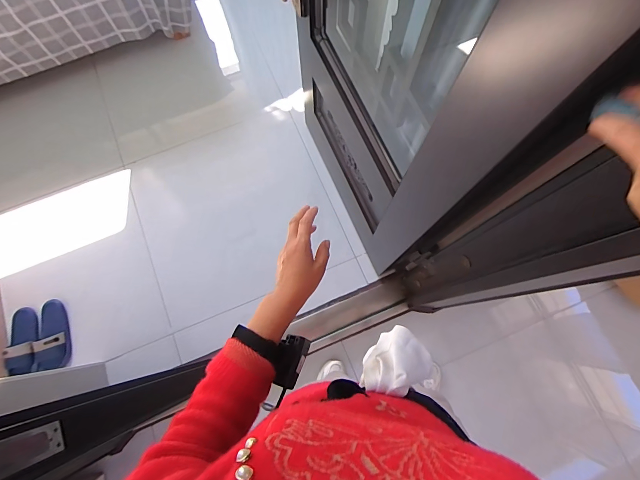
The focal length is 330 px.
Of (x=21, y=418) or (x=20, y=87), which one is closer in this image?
(x=21, y=418)

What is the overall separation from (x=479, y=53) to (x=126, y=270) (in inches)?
68.55

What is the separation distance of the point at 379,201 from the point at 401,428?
813 millimetres

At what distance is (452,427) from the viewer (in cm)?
45.8

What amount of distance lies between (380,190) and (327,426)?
32.34 inches

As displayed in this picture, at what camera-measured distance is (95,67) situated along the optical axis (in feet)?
5.16

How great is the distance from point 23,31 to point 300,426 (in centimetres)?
186.5

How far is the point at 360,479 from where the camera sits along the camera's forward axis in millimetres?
242

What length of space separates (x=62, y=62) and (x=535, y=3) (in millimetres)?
1814

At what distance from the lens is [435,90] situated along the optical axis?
61.2cm

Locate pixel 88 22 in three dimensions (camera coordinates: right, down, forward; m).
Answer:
(-0.979, -0.923, 1.414)

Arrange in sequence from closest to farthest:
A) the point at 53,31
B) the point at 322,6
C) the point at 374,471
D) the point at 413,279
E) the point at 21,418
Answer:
the point at 374,471
the point at 21,418
the point at 322,6
the point at 413,279
the point at 53,31

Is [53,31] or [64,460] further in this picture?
[53,31]

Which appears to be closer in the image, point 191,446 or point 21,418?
point 191,446

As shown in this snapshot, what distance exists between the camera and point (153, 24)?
1.54 m

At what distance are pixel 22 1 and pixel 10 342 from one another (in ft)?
4.23

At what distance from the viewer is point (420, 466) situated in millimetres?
256

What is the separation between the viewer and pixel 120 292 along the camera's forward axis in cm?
170.0

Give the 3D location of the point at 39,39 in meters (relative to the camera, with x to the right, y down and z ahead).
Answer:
(-1.154, -0.824, 1.374)

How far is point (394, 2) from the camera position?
23.88 inches

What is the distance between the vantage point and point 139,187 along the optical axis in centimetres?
148.0

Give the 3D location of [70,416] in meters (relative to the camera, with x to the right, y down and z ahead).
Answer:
(-0.396, 0.281, 0.529)

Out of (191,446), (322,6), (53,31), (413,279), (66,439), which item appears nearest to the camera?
(191,446)
